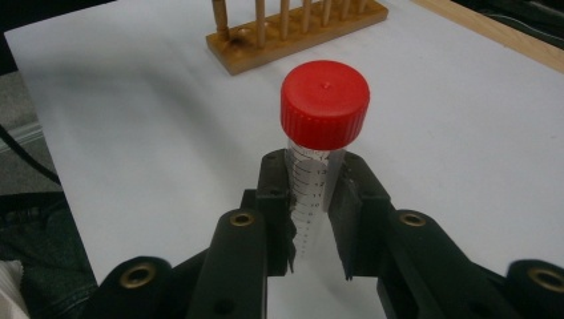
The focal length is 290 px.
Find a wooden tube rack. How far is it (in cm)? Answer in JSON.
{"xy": [245, 45], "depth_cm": 33.4}
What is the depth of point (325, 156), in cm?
7.5
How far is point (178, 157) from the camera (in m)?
0.256
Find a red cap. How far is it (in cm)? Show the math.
Location: (326, 93)
Endpoints: (325, 61), (325, 149)
Size in pixels = 149 − 61 = 88 px
Physical size ≈ 2.2 cm
Distance from the camera = focal length × physical size ÷ size in pixels = 290 × 2.2 ÷ 88 = 7.2 cm
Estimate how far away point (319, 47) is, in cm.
35.9
